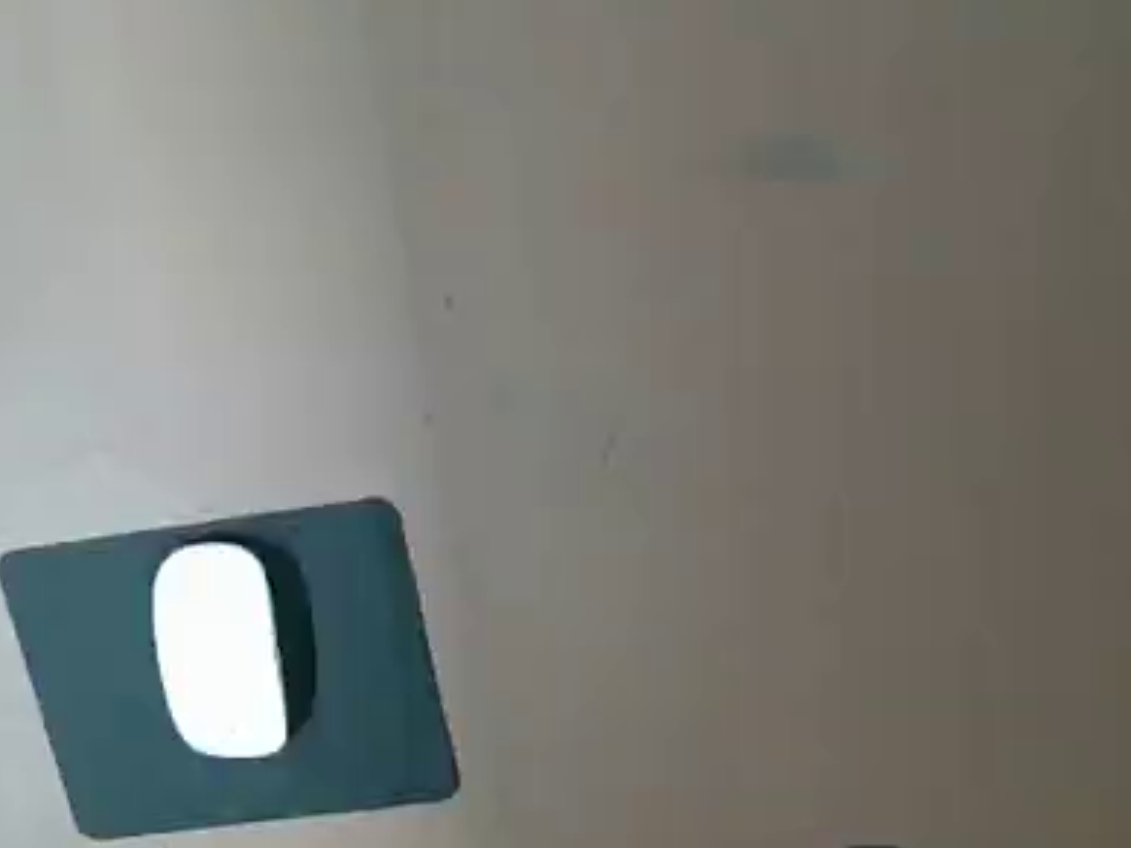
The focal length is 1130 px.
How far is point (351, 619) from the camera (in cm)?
55.7
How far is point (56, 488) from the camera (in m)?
0.55
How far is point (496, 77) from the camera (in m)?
0.49
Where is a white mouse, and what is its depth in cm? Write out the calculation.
Position in the image: (214, 613)
Endpoints: (203, 544), (231, 755)
Size in pixels = √((231 − 203)² + (755 − 544)²) = 213 px
Actual size ≈ 10.9 cm
Distance = focal length × actual size ÷ size in pixels = 1130 × 10.9 ÷ 213 = 57.8 cm
